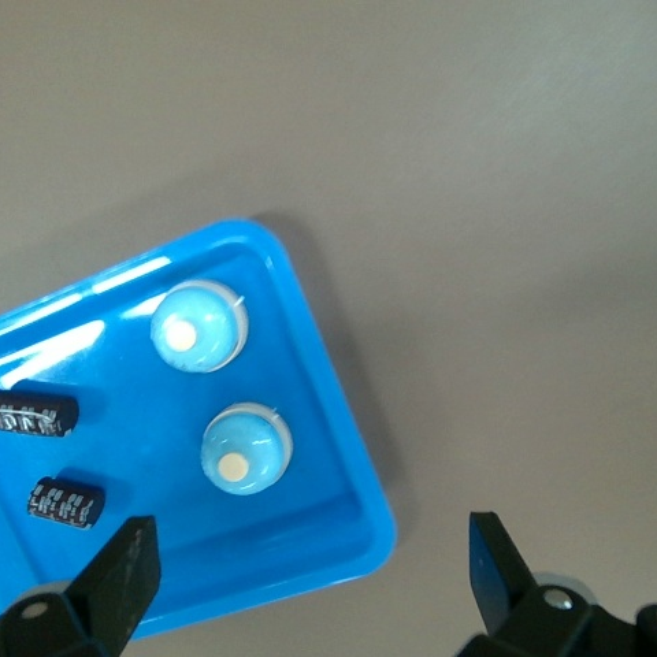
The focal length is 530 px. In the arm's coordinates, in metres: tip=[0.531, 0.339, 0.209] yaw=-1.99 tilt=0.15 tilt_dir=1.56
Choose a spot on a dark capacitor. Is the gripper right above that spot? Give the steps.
Dark capacitor: pixel (33, 414)
Where the gripper would land: (371, 362)
Error right in the image ≈ -0.238 m
Error up in the image ≈ -0.034 m
Image right, in the arm's axes = (cos(yaw), sin(yaw)) = (cos(-1.99), sin(-1.99)) = (-0.407, -0.913)
Image up, in the arm's axes = (-sin(yaw), cos(yaw)) = (0.913, -0.407)
Move = error right · image right + error up · image up = -0.238 · (-0.407, -0.913) + (-0.034) · (0.913, -0.407) = (0.066, 0.231) m
Target = tip + move = (0.531, 0.339) + (0.066, 0.231) = (0.597, 0.570) m
Length of the move = √(0.066² + 0.231²) = 0.240 m
Lined up (within 0.02 m)? 0.240 ≥ 0.02, so no
